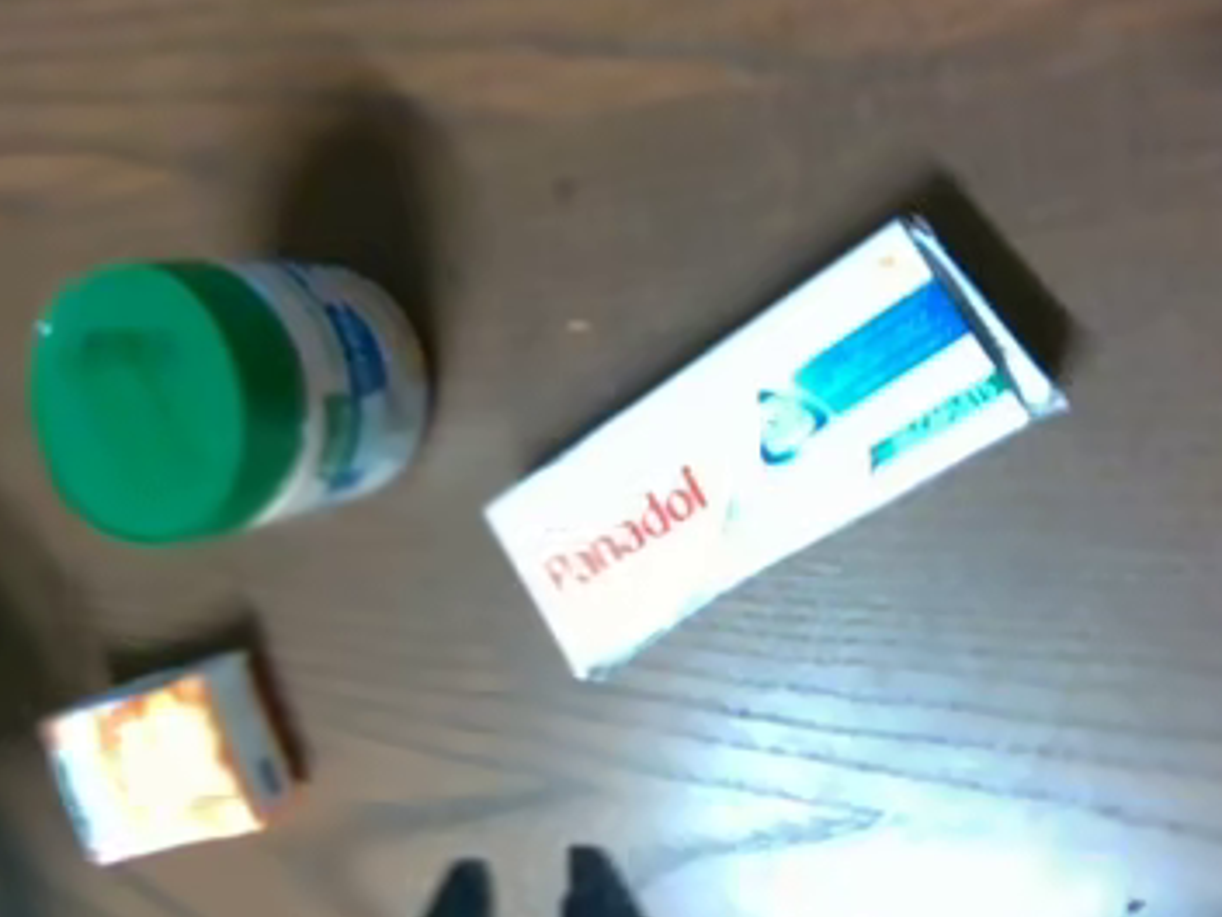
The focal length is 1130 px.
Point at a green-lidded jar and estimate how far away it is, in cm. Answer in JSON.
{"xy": [227, 373], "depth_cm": 24.5}
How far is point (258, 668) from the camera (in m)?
0.363
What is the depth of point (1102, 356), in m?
0.243
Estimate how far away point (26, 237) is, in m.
0.374
